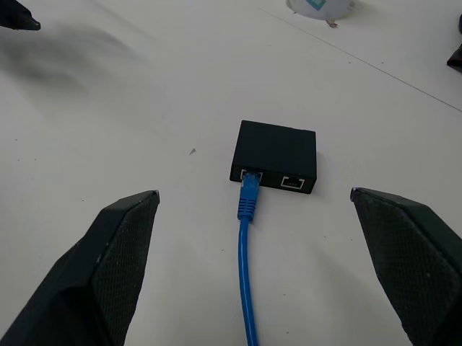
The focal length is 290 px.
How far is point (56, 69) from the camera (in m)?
0.259
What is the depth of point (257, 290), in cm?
14.9
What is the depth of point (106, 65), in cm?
26.9
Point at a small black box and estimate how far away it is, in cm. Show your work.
Pixel: (279, 153)
Opposite edges: (235, 150), (315, 163)
Size in the image = √((315 - 235)² + (163 - 150)²) = 81 px
True size ≈ 5.4 cm
Depth = focal length × true size / size in the image = 290 × 5.4 / 81 = 19.3 cm
